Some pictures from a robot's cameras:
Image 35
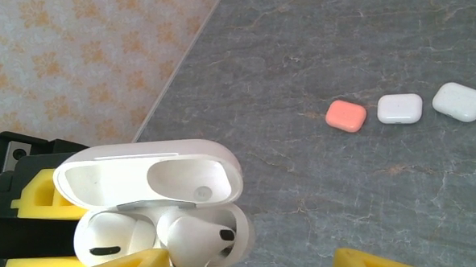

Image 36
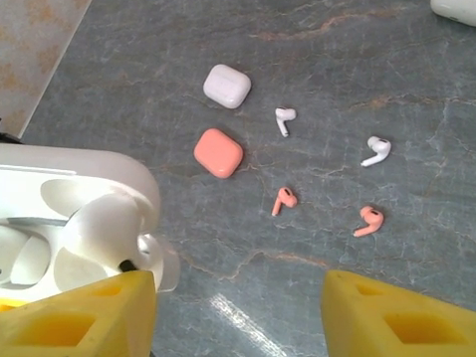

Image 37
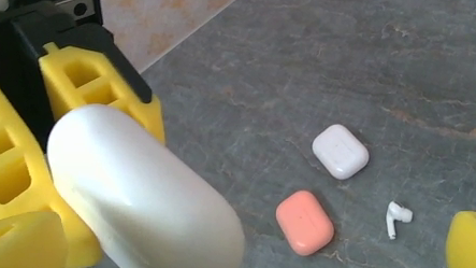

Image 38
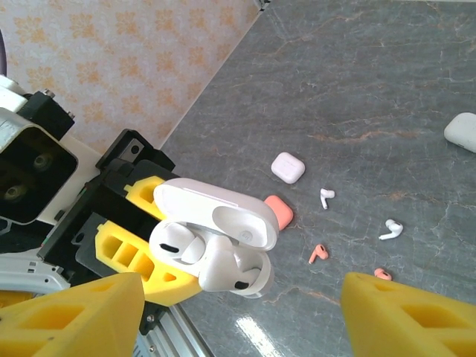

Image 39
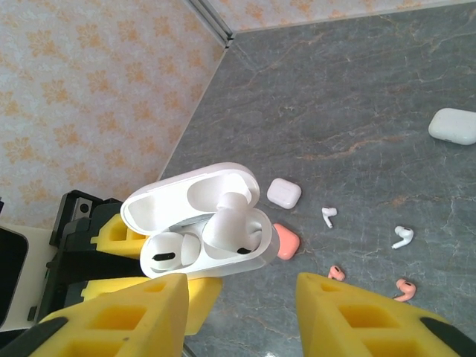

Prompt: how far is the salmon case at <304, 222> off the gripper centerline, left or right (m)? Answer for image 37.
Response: Something like 0.047m to the right.

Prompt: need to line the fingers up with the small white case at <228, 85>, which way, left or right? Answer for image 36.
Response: Going by the photo, left.

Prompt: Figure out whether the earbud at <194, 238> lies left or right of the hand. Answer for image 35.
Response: That's left.

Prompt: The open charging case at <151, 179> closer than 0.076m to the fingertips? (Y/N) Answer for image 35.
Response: Y.

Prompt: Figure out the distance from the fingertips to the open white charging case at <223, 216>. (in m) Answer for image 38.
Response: 0.041m from the fingertips.

